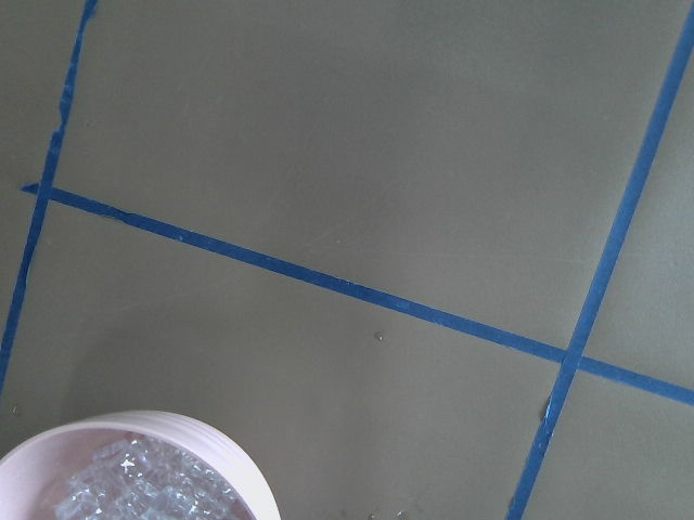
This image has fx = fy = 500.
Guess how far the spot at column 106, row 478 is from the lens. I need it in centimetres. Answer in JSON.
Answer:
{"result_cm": 34.2}
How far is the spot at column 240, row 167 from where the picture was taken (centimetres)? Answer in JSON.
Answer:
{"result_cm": 36.0}
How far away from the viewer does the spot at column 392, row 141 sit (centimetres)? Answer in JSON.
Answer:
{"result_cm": 34.7}
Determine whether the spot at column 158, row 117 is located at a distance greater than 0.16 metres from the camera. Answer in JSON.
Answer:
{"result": true}
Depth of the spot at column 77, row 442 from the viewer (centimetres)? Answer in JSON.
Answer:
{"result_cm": 33.7}
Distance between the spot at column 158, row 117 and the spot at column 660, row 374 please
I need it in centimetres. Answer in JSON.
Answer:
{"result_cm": 39.3}
